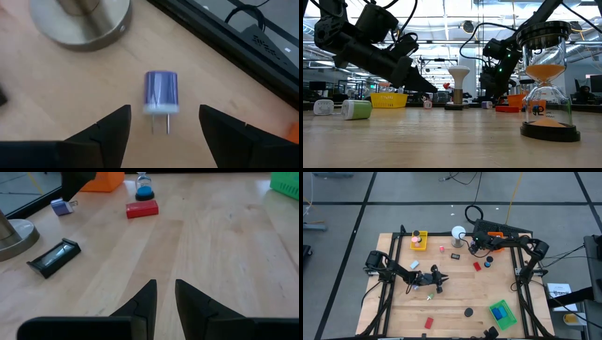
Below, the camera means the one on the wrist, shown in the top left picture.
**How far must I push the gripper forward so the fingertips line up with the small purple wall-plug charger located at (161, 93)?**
16 millimetres in the pointing direction.

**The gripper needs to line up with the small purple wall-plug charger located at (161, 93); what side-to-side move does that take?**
1 millimetre left or so.

